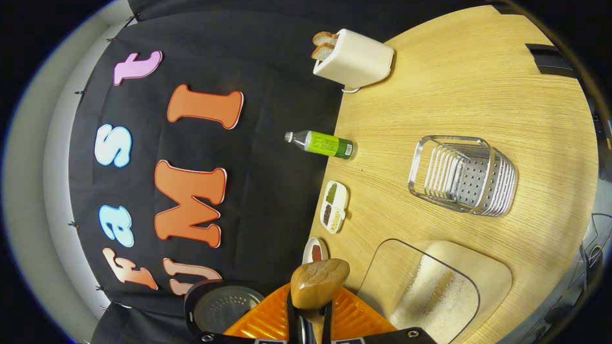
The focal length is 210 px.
foreground pick, the surface at x=415, y=77 vs the wooden spoon at x=318, y=283: the wooden spoon at x=318, y=283
the surface at x=437, y=254 depth from viewpoint: 23.7 cm
nearer item, the surface at x=237, y=84 vs the surface at x=354, y=198: the surface at x=354, y=198
the surface at x=219, y=93 z distance from camera: 67.4 cm
the surface at x=335, y=140 distance to camera: 55.0 cm
depth of the surface at x=371, y=92: 54.2 cm
range the surface at x=371, y=92 to the wooden spoon at x=318, y=283: 58.7 cm
